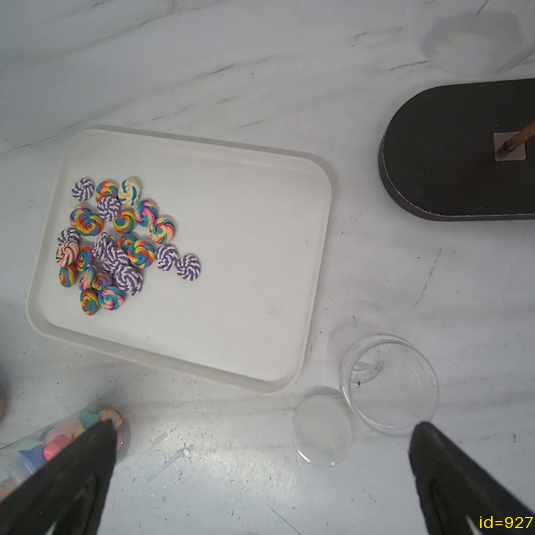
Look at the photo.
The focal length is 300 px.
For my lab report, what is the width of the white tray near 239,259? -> 12.4 in.
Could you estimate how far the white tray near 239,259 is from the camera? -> 12.3 in.
